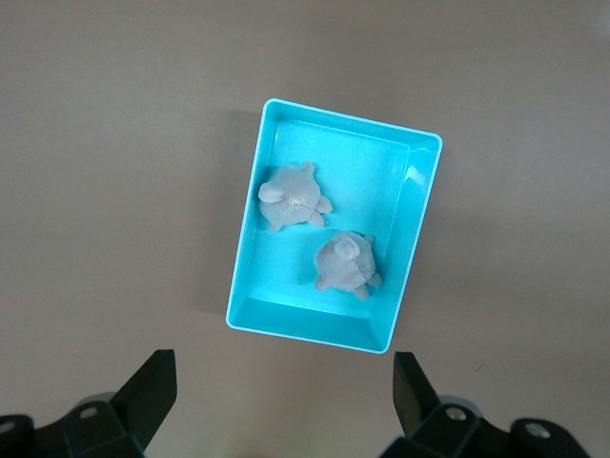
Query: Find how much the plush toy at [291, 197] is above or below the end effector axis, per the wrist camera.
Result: 8.0 cm up.
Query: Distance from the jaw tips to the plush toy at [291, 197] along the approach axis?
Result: 36.9 cm.
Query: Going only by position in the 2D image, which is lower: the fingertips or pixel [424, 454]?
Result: Pixel [424, 454].
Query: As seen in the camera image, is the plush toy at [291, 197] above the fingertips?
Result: Yes.
